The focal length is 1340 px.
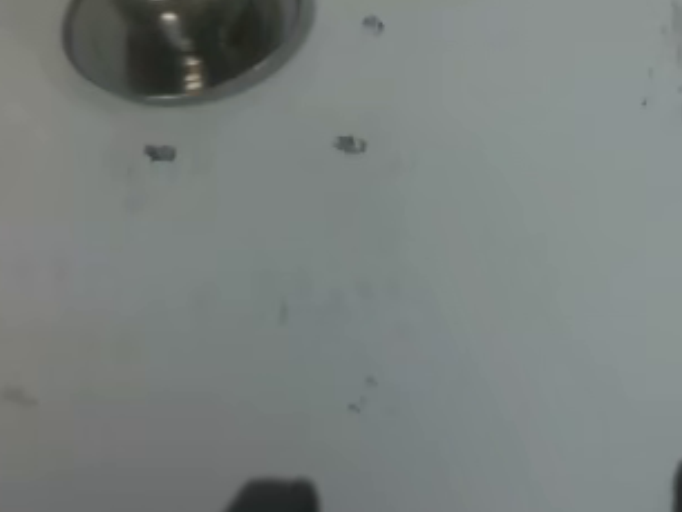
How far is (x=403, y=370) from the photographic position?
42.6 centimetres

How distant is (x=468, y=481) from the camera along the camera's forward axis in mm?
400

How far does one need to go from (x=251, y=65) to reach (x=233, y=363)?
0.425 ft

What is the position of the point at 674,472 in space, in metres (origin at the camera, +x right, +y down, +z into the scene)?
(0.097, 0.063, 0.391)

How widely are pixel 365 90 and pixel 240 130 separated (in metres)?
0.05

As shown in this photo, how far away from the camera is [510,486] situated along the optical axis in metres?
0.40

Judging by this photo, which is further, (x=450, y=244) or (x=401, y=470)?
(x=450, y=244)

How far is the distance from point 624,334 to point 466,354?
1.99 inches

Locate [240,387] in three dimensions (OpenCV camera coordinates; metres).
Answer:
(-0.032, 0.042, 0.431)

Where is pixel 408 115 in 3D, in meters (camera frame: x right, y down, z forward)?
(0.025, -0.052, 0.492)

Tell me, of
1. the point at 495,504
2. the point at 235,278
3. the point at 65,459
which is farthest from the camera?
the point at 235,278

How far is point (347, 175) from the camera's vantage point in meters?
0.48

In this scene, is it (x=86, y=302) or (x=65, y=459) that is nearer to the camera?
(x=65, y=459)

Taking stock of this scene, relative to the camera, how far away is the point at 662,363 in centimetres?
41.3

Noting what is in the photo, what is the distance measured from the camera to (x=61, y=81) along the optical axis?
1.739 ft

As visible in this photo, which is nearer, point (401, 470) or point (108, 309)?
point (401, 470)

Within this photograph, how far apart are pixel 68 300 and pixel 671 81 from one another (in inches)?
8.94

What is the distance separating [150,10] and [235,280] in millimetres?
109

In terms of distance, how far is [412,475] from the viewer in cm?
40.4

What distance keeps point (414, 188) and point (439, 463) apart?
10.8 centimetres

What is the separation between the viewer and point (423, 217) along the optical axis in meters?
0.46

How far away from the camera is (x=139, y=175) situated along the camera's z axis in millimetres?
494

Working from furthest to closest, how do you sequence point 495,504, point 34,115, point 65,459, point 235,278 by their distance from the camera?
1. point 34,115
2. point 235,278
3. point 65,459
4. point 495,504
